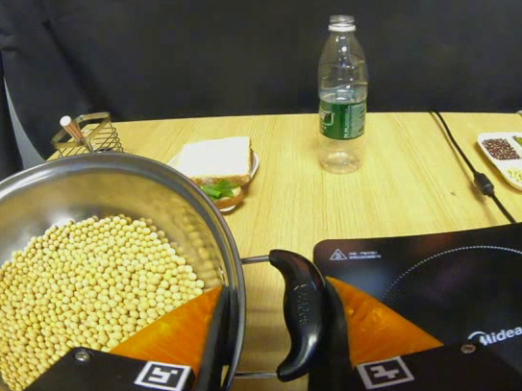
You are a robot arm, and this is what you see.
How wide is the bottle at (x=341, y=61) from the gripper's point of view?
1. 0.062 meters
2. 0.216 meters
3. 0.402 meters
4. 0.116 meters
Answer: 1.
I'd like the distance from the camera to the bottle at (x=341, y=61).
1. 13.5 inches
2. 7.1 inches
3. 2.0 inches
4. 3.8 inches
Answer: 1.
